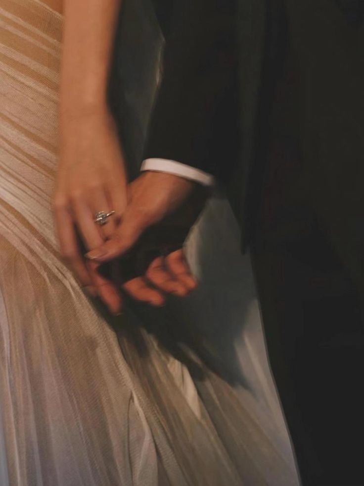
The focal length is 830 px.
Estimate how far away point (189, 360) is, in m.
0.918
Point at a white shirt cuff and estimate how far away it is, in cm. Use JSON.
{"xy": [178, 170], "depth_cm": 88.5}
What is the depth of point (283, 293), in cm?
87.7
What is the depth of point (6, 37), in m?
1.008
